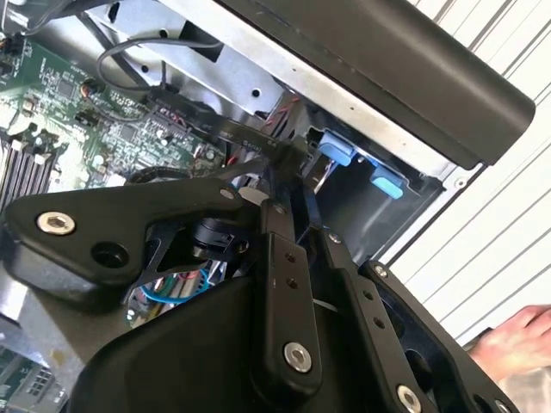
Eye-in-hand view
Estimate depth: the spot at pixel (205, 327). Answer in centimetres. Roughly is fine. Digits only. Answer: 7
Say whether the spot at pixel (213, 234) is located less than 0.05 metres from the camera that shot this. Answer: no
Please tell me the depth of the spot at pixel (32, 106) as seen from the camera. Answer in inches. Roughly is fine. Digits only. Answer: 12
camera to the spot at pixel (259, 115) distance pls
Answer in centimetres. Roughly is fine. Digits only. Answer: 22
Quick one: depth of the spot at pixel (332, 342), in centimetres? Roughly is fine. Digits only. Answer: 8
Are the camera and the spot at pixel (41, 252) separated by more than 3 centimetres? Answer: yes
